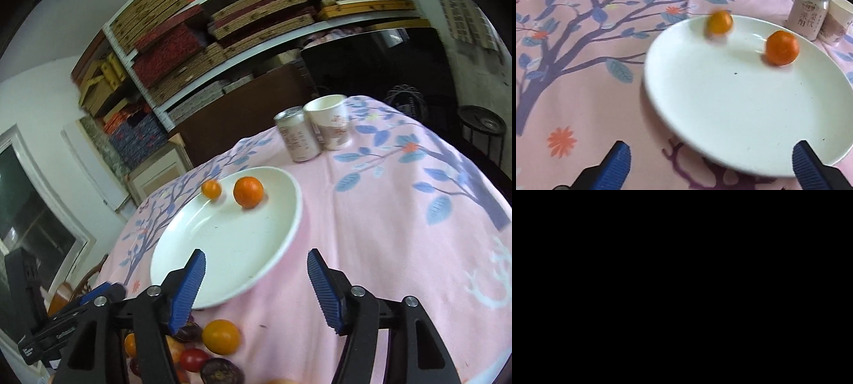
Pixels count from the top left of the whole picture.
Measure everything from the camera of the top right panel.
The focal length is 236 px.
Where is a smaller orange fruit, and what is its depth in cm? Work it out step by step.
Position in the image: (719, 23)
Opposite edges: (706, 24), (732, 21)
Size in the image = sqrt((732 - 706)^2 + (24 - 21)^2) = 26 px
True size: about 3.7 cm
Distance from the camera = focal length * true size / size in the image = 236 * 3.7 / 26 = 33.6 cm
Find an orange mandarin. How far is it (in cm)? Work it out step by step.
Position in the image: (782, 48)
Opposite edges: (779, 66), (784, 31)
Size in the image = sqrt((784 - 779)^2 + (66 - 31)^2) = 35 px
True size: about 5.0 cm
Distance from the camera = focal length * true size / size in the image = 236 * 5.0 / 35 = 33.7 cm
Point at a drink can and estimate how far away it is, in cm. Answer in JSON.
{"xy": [808, 14], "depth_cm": 37.6}
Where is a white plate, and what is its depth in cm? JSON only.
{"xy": [745, 121], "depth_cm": 24.2}
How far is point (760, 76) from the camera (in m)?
0.30
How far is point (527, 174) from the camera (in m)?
0.15
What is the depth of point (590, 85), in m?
0.24
